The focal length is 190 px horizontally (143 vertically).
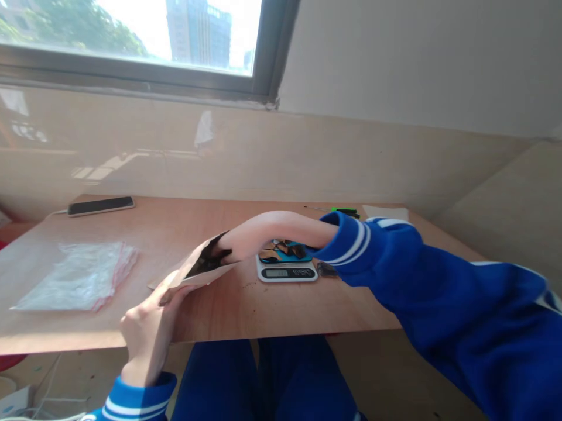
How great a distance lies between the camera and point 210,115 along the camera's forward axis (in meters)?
1.098

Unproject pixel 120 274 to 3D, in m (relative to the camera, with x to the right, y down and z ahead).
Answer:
(-0.319, 0.170, 0.324)

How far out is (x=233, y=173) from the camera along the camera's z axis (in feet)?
2.126

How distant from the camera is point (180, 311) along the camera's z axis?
0.311 meters

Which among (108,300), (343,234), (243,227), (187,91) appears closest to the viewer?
(343,234)

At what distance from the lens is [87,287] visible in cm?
28.3

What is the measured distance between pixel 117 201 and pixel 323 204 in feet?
2.311

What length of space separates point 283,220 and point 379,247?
88 millimetres

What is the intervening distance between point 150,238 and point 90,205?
0.269 metres

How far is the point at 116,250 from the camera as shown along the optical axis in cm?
36.2

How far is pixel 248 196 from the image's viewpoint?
0.653 metres

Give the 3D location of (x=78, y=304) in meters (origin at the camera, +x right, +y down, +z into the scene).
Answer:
(-0.338, 0.211, 0.261)

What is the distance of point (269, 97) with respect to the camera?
47.1 cm

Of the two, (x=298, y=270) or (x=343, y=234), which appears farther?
(x=298, y=270)

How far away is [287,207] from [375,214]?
0.344 metres

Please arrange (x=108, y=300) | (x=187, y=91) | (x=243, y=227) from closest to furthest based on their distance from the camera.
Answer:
(x=243, y=227) → (x=108, y=300) → (x=187, y=91)

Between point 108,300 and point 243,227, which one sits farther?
point 108,300

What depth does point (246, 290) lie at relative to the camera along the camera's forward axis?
14.76 inches

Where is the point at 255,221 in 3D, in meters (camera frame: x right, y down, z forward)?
(-0.028, 0.017, 0.201)

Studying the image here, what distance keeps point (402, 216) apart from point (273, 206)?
485 mm

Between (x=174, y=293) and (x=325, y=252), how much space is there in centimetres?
26.6

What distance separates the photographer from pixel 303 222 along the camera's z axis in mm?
192
